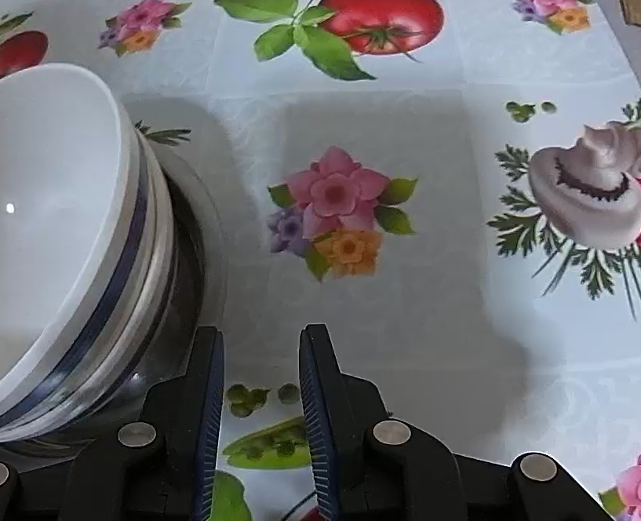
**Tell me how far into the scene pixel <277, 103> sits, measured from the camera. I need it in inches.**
approximately 8.4 in

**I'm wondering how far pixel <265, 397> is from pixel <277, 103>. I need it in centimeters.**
approximately 13.0 cm

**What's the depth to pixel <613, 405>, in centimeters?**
approximately 14.8 cm

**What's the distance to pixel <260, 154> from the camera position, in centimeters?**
approximately 20.3 cm

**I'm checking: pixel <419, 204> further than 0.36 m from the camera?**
no

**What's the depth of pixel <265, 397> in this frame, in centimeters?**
approximately 16.3 cm

